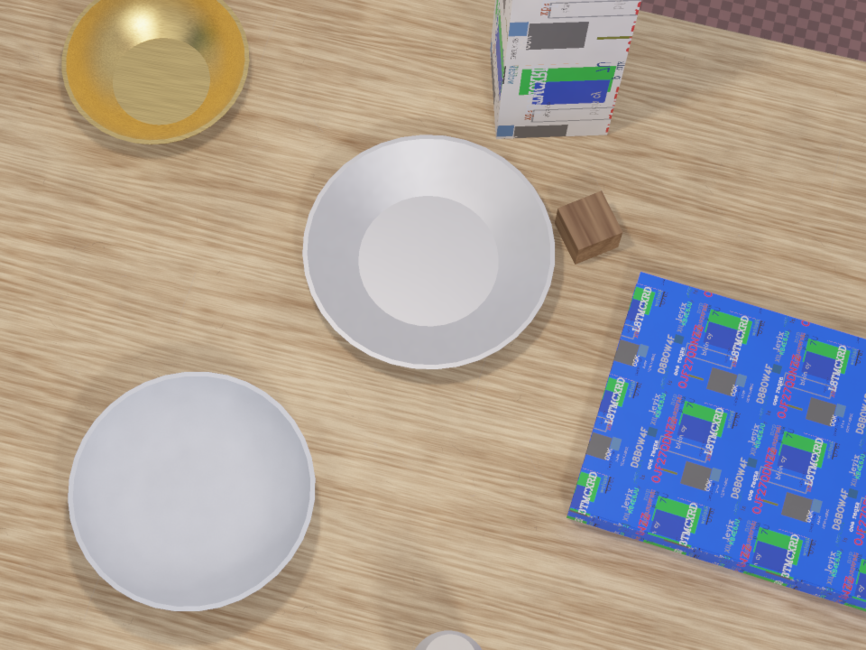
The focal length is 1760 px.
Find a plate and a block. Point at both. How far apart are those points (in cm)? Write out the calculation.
Plate: at (428, 252), depth ≈ 118.5 cm
Block: at (588, 227), depth ≈ 116.9 cm
Difference across the image ≈ 10.7 cm
Depth difference = 118.5 − 116.9 = 1.6 cm
Straight-line distance = √(difference across the image² + depth difference²) = √(10.7² + 1.6²) = 10.8 cm
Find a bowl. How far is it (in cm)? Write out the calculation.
Position in the image: (155, 67)
Edges: (62, 72), (246, 72)
Size in pixels = 246 − 62 = 184 px
True size ≈ 12.4 cm
Depth = focal length × true size ÷ size in pixels = 1760 × 12.4 ÷ 184 = 118.6 cm
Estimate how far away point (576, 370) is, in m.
1.163
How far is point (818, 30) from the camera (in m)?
2.039
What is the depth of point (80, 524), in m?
1.091
